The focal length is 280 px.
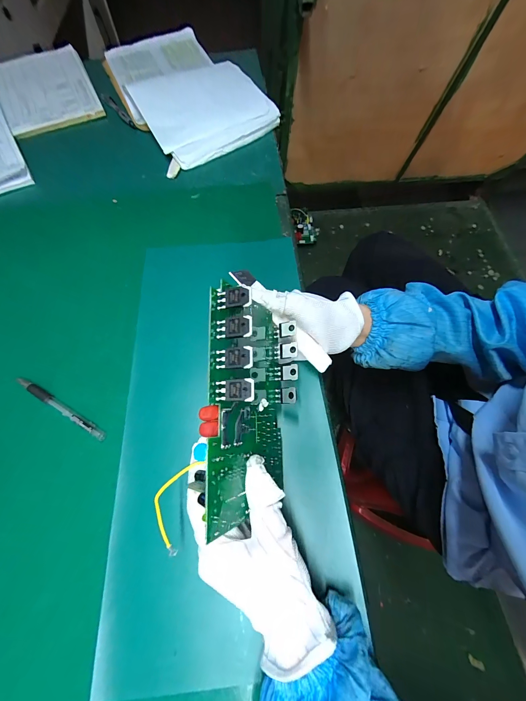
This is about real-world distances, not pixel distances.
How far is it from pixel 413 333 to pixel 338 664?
0.914 feet

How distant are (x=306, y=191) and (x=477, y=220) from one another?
0.72 metres

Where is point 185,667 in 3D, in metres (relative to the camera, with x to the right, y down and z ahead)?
(-0.063, 0.257, 0.229)

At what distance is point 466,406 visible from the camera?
13.84 inches

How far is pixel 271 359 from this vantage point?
0.30 metres

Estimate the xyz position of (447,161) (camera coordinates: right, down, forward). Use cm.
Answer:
(63.7, -65.4, 97.7)

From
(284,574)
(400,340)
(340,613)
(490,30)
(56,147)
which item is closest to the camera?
(284,574)

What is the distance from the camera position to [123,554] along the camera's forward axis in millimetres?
256

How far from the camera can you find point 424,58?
2.223ft

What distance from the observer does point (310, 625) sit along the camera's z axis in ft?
0.63

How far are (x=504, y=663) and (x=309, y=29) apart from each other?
1.61 meters

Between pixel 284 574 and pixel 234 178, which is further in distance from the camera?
pixel 234 178

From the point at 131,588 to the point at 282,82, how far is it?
3.238ft

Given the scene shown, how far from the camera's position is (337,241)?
3.537 feet

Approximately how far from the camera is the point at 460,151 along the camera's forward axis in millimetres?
946

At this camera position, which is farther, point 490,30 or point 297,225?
point 297,225

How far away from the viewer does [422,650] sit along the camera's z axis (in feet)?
2.52

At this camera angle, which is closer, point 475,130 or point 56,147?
point 56,147

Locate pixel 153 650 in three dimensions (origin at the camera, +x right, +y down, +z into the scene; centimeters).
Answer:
(-8.9, 24.5, 23.1)

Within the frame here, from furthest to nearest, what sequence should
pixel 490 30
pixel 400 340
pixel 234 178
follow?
pixel 490 30
pixel 234 178
pixel 400 340

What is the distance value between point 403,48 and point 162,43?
571 mm

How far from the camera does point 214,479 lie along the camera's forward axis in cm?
18.5

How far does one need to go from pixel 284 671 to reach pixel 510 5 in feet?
3.68
